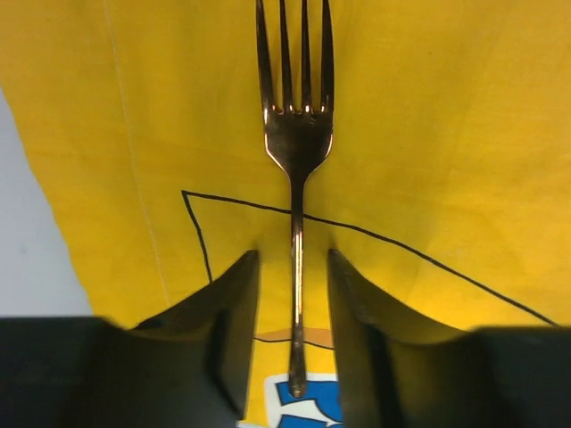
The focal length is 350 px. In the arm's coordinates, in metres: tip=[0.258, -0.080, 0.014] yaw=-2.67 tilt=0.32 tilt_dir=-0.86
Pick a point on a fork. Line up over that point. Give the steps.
Fork: pixel (298, 135)
Where the gripper would land: (292, 259)
Offset right in the image ~ 0.003 m
Offset up in the image ~ 0.056 m
Image right, in the arm's axes = (cos(yaw), sin(yaw)) = (cos(-2.67), sin(-2.67)) = (-0.891, -0.454)
Image up, in the arm's axes = (-sin(yaw), cos(yaw)) = (0.454, -0.891)
Move = offset right * image right + offset up * image up = 0.003 * (-0.891, -0.454) + 0.056 * (0.454, -0.891) = (0.023, -0.051) m
New position = tip + move = (0.258, -0.080) + (0.023, -0.051) = (0.281, -0.131) m
Distance to move = sqrt(0.023**2 + (-0.051)**2) = 0.056 m
Lined up already (within 0.02 m)? 0.056 >= 0.02, so no
